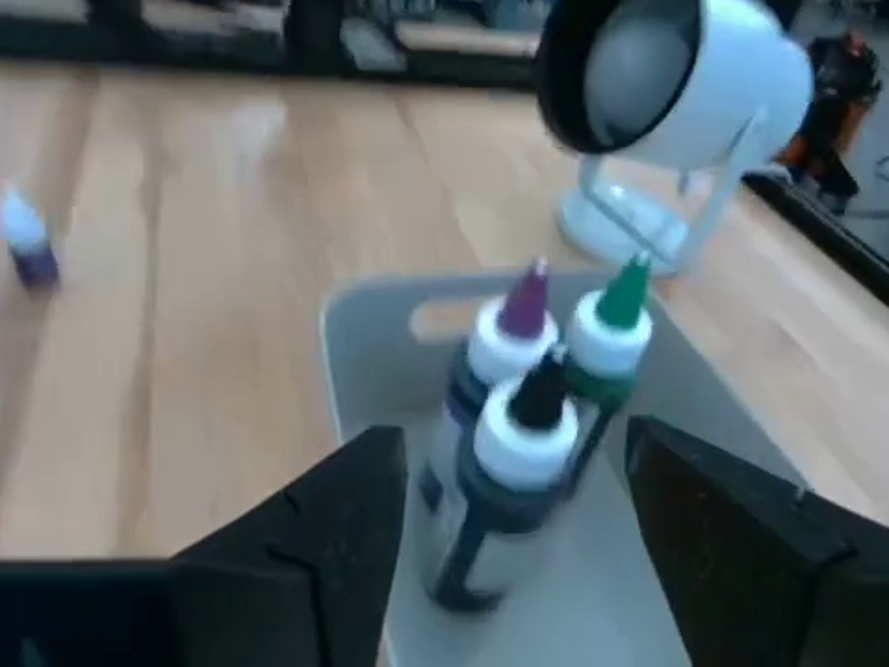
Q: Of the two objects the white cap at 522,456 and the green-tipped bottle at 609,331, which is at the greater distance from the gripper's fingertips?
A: the green-tipped bottle
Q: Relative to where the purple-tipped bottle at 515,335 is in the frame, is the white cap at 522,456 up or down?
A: down
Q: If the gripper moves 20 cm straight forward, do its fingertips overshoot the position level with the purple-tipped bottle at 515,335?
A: yes
